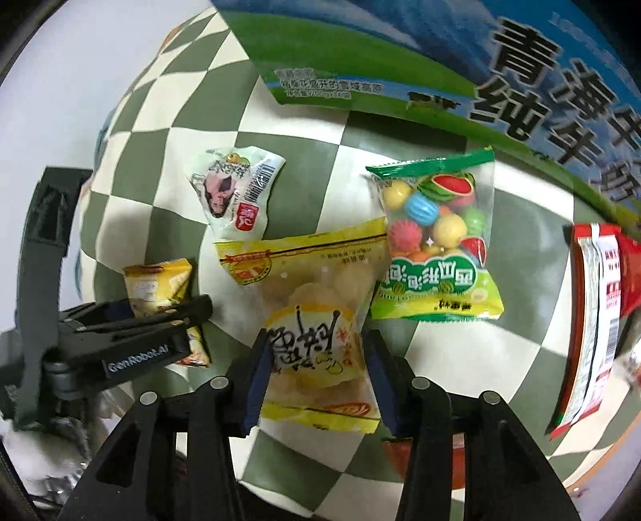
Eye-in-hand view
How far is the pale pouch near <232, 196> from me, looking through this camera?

15.4 cm

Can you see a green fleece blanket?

no

